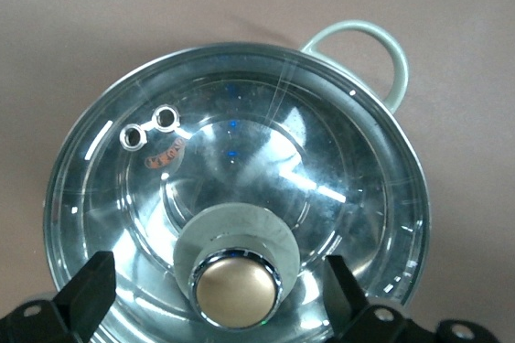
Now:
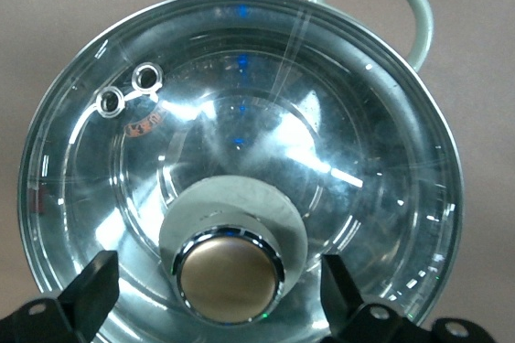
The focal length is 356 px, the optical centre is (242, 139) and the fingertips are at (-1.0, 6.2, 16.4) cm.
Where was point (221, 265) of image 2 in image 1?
[230, 281]
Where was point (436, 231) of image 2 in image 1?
[409, 241]
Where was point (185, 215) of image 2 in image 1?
[197, 236]
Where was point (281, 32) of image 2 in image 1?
[278, 75]
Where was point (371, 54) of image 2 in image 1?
[355, 97]
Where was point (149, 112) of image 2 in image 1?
[167, 148]
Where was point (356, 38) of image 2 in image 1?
[343, 84]
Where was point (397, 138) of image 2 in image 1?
[375, 162]
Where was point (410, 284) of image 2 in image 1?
[387, 289]
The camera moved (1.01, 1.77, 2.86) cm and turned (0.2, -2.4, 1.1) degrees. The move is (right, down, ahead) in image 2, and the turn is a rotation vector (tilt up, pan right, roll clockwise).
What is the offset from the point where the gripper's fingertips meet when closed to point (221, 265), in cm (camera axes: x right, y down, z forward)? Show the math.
Same point in image 1: (230, 281)
Lens distortion: small
Corrected for the turn = (230, 281) rotated by (-0.2, 2.4, -1.1) degrees = (248, 282)
Disparity in x = 248 - 221 = 27 px
Pixels from centre = 248 - 242 = 6 px
Depth = (focal length * move right - pixels from centre * move ahead) / disparity = (356 * 1.01 - 6 * 2.86) / 27 = (359.56 - 17.16) / 27 = 342.4 / 27 = 12.7 cm
Right of the camera = (x - centre x) * depth / focal length = (221 - 242) * 12.7 / 356 = -0.7 cm
Down from the camera = (y - centre y) * depth / focal length = (265 - 139) * 12.7 / 356 = 4.5 cm
From the fingertips = (right, down, depth) - fingertips = (-0.7, 4.5, 12.7) - (-1.0, 6.2, 16.4) = (0.3, -1.7, -3.7) cm
Between the fingers? no
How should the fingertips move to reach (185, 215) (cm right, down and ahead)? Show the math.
Same point in image 1: (197, 236)
Lens distortion: small
Corrected for the turn = (197, 236) rotated by (-0.2, 2.4, -1.1) degrees = (214, 238)
Disparity in x = 214 - 185 = 29 px
Pixels from centre = 214 - 242 = -28 px
Depth = (focal length * move right - pixels from centre * move ahead) / disparity = (356 * 1.01 - (-28) * 2.86) / 29 = (359.56 - (-80.08)) / 29 = 439.64 / 29 = 15.2 cm
Right of the camera = (x - centre x) * depth / focal length = (185 - 242) * 15.2 / 356 = -2.4 cm
Down from the camera = (y - centre y) * depth / focal length = (215 - 139) * 15.2 / 356 = 3.2 cm
From the fingertips = (right, down, depth) - fingertips = (-2.4, 3.2, 15.2) - (-1.0, 6.2, 16.4) = (-1.4, -3.0, -1.2) cm
Between the fingers? no
